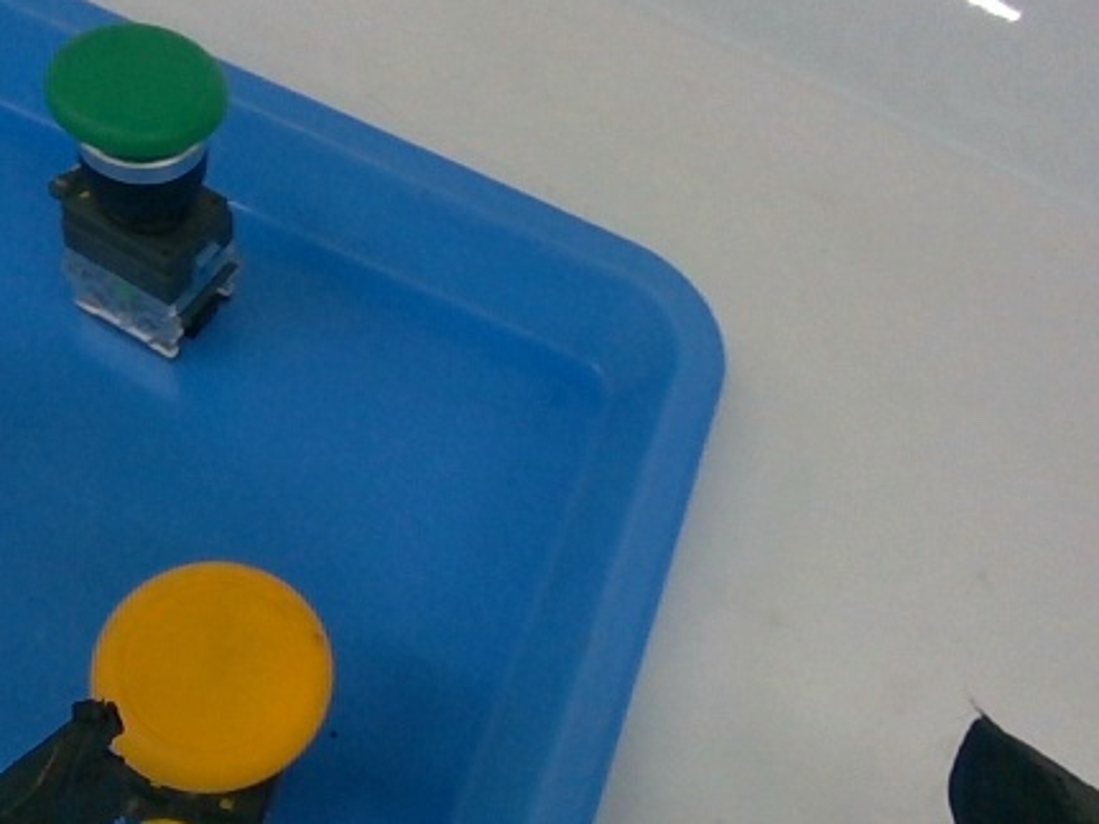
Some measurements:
<question>For my lab report, what is the width of the green button? (in m)</question>
<answer>About 0.036 m</answer>
<question>what is distance of the green button to the camera
(in m)</question>
<answer>About 0.212 m</answer>
